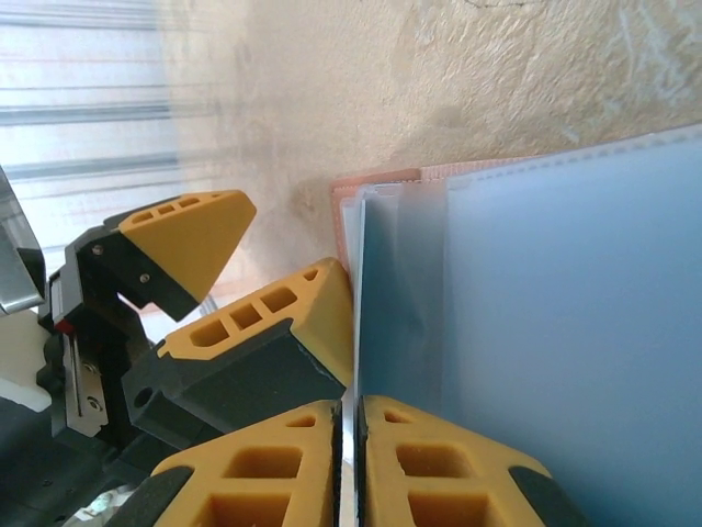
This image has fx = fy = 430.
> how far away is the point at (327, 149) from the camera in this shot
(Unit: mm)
160 mm.
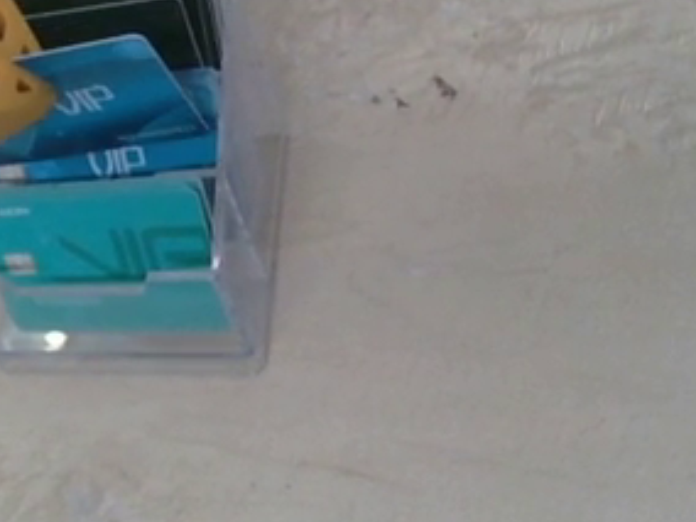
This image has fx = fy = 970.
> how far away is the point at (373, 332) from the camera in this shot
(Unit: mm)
323 mm.
